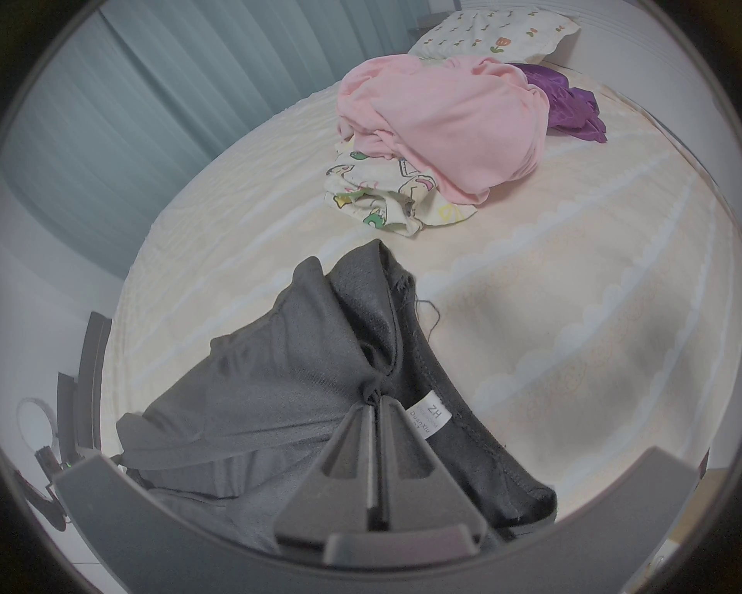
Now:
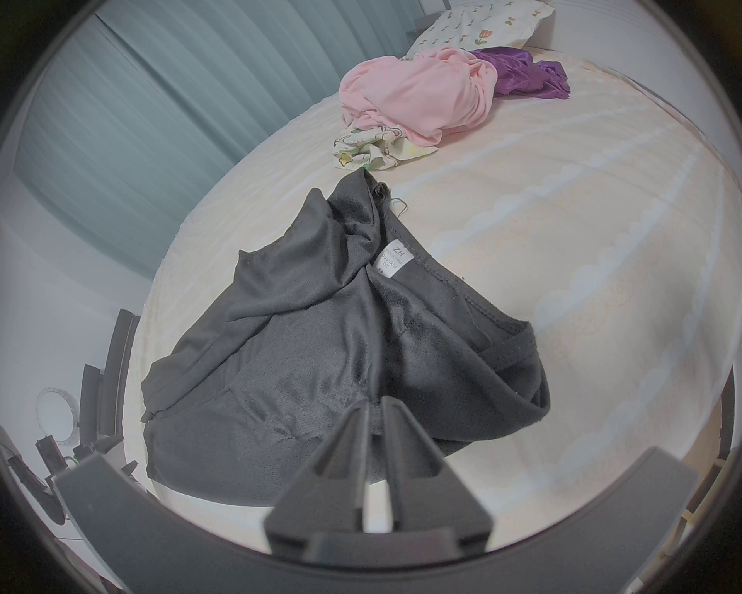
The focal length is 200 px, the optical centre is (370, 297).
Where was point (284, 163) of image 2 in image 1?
[261, 177]
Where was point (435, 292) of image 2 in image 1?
[472, 462]
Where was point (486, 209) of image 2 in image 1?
[543, 343]
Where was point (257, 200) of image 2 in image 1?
[227, 228]
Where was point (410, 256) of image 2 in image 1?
[448, 416]
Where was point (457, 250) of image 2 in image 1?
[504, 408]
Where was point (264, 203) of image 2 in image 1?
[234, 237]
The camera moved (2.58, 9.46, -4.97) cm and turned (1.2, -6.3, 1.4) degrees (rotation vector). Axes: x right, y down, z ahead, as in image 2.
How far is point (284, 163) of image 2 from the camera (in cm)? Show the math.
Match in image 1: (261, 177)
Lens distortion: too large to triangulate
Depth by eye ≈ 38.5 cm
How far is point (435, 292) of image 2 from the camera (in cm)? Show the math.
Match in image 1: (472, 462)
Lens distortion: too large to triangulate
Depth by eye ≈ 12.5 cm
